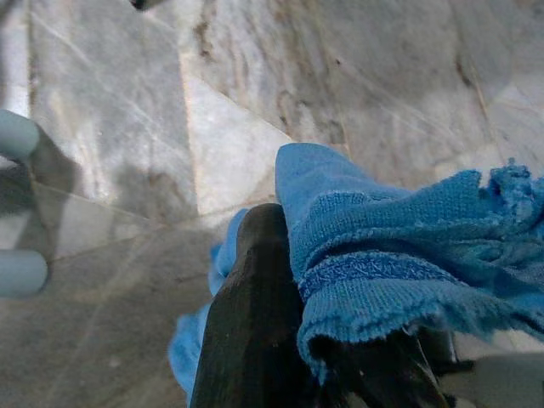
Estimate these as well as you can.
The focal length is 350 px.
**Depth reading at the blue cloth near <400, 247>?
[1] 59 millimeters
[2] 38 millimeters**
[1]

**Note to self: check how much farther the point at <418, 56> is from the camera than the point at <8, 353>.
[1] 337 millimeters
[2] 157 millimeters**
[2]

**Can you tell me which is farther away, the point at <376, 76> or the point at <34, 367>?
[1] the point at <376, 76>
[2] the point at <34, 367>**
[1]

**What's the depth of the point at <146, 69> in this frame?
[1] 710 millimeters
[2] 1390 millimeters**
[1]

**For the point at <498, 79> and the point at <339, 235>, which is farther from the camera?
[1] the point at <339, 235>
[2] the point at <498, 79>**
[2]

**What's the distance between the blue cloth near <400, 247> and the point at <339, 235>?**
11 millimeters

